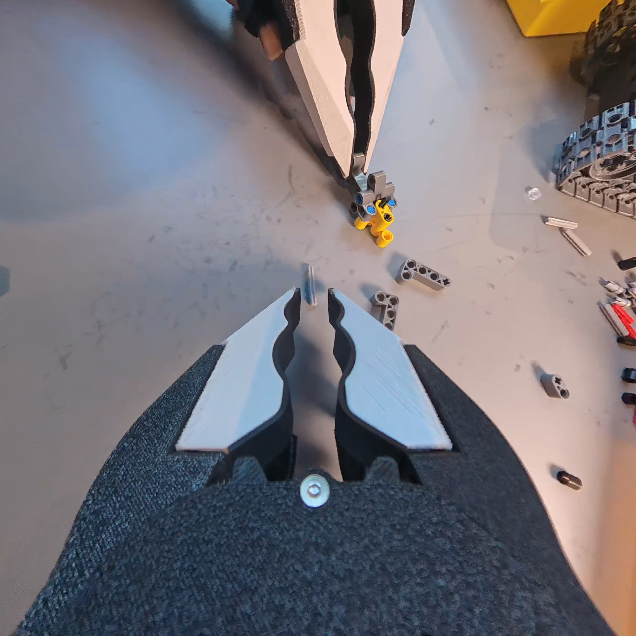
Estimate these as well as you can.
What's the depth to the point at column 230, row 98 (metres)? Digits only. 0.176
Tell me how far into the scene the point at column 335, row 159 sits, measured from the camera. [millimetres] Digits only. 154
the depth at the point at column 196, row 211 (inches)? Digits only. 6.2
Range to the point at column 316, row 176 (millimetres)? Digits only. 174
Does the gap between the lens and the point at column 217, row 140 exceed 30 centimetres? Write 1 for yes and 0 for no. 0
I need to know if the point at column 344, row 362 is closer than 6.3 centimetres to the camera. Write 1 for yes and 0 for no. 0
